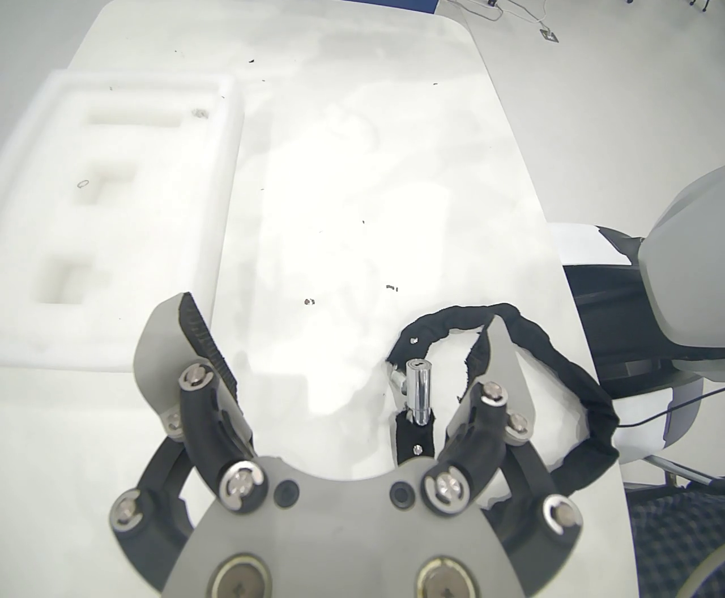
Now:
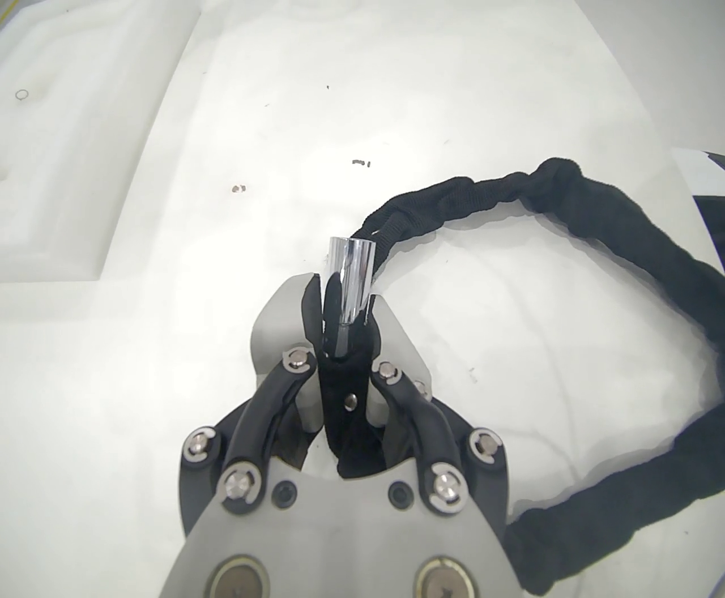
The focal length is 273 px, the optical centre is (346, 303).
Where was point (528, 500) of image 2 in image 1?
[494, 497]
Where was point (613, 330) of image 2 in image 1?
[532, 399]
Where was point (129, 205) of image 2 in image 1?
[219, 307]
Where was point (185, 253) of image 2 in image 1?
[275, 352]
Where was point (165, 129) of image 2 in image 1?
[238, 240]
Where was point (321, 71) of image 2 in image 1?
[357, 205]
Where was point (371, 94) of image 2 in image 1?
[393, 231]
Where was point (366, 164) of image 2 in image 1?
[395, 289]
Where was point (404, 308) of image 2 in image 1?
hidden
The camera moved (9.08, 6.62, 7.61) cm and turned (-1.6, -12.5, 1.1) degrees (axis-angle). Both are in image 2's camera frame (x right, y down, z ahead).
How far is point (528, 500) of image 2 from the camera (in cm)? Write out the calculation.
In image 1: (494, 497)
Lens distortion: too large to triangulate
Depth by eye ≈ 11.5 cm
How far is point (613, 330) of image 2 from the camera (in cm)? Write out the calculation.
In image 1: (532, 399)
Lens distortion: too large to triangulate
Depth by eye ≈ 13.3 cm
